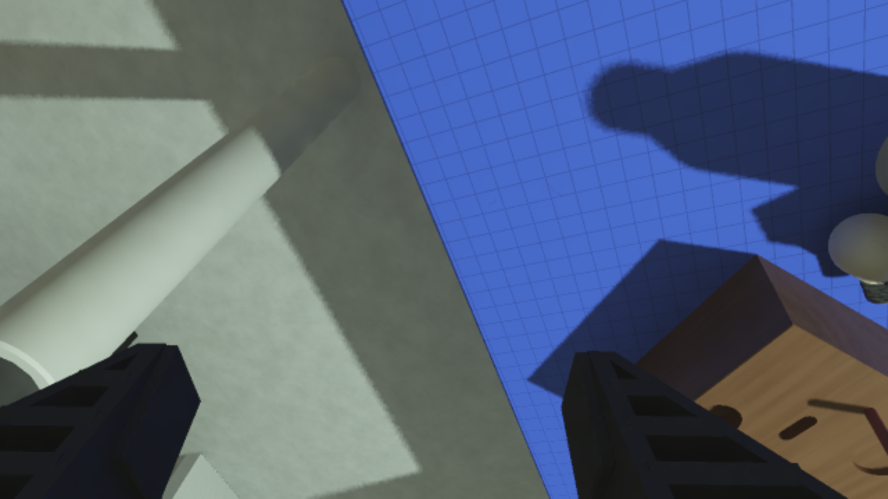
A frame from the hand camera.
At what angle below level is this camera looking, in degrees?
55
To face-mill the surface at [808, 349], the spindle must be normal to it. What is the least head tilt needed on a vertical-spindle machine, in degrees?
0
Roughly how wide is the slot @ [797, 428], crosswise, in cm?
0.8
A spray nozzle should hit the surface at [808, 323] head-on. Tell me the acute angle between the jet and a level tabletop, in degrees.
1
